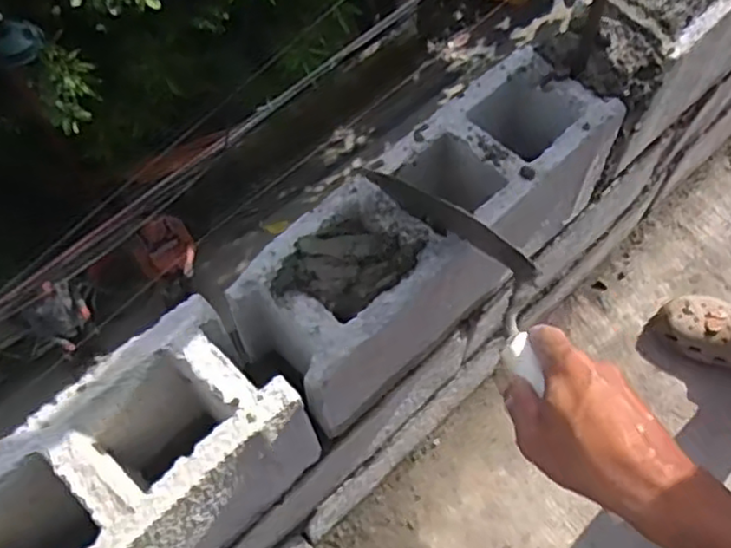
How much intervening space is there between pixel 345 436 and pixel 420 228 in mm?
245

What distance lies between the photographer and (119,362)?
1.695 ft

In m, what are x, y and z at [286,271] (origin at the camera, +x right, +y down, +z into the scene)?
(-0.060, -0.001, 0.538)

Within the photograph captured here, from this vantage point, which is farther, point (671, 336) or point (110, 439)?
point (671, 336)

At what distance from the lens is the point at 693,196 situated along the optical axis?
128.4cm

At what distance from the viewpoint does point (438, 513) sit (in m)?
1.05

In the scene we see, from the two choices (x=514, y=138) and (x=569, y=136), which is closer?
(x=569, y=136)

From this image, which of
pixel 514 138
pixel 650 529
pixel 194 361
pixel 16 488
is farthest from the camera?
pixel 514 138

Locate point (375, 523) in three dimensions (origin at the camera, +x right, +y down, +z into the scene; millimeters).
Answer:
(15, 375, 1036)

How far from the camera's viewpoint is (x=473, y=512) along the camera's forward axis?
1.05 meters

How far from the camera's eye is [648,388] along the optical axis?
112.7cm

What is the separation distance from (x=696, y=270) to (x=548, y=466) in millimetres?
954

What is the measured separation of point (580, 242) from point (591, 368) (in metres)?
0.55

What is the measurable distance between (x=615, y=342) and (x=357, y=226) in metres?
0.73

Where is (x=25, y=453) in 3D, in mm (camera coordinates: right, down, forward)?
(-231, 123, 489)

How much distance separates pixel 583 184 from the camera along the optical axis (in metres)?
0.72

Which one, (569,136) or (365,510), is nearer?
(569,136)

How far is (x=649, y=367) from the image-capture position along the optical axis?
114.0cm

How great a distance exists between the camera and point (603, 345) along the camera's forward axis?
1172 millimetres

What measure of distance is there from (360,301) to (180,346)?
0.457 ft

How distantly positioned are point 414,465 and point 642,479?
752mm

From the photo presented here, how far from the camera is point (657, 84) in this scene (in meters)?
0.66

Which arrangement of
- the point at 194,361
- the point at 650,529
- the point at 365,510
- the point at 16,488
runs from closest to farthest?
the point at 650,529 < the point at 194,361 < the point at 16,488 < the point at 365,510
